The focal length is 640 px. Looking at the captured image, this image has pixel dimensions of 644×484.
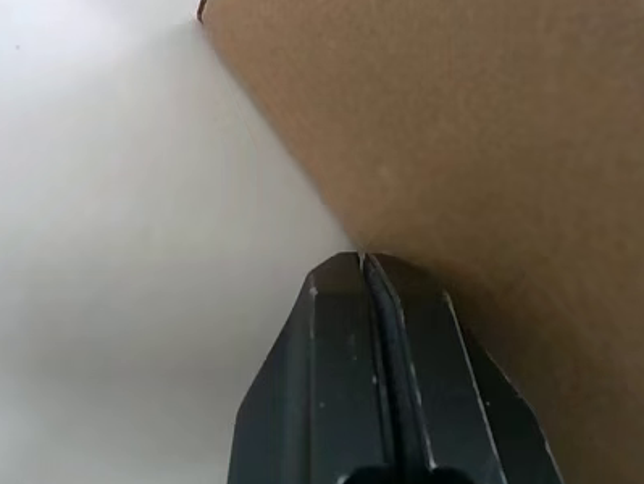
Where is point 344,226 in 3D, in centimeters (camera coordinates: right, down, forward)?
(0.4, -0.3, 10.4)

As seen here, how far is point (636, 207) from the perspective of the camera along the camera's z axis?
62 mm

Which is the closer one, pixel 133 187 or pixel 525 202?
pixel 525 202

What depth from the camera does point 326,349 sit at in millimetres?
67

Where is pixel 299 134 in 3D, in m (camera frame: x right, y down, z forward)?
(-0.004, -0.017, 0.103)

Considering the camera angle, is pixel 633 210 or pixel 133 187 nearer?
pixel 633 210

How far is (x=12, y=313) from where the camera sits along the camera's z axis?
87mm

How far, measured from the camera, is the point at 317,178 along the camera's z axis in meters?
0.10

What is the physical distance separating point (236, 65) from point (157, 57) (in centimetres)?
1.3

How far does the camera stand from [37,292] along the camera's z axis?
8.9cm

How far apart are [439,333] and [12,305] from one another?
0.192ft

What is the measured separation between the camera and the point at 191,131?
104mm

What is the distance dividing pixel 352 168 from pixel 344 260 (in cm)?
1.4

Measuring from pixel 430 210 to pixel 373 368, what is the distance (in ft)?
0.08

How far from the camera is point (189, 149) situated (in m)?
0.10

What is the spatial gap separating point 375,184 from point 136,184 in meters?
0.04

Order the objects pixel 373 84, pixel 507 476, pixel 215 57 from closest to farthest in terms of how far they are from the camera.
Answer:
pixel 507 476, pixel 373 84, pixel 215 57

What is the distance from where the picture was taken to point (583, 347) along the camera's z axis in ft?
0.24

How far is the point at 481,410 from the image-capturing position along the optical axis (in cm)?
6.2

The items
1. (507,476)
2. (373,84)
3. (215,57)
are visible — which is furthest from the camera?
(215,57)

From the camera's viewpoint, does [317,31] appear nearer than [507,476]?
No

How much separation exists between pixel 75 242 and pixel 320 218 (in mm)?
38

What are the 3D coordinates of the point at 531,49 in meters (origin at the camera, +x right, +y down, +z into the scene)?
(0.021, -0.019, 0.063)
